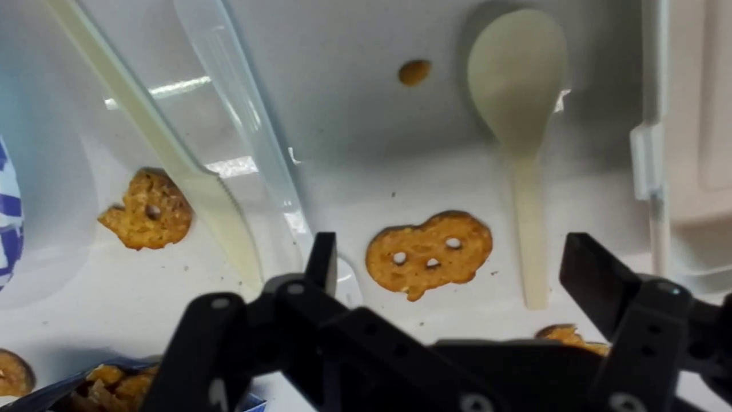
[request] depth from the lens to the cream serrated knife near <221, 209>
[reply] 18.9 cm
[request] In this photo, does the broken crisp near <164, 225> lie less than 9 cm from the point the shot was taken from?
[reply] no
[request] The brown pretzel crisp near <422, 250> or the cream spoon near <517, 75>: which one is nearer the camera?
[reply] the cream spoon
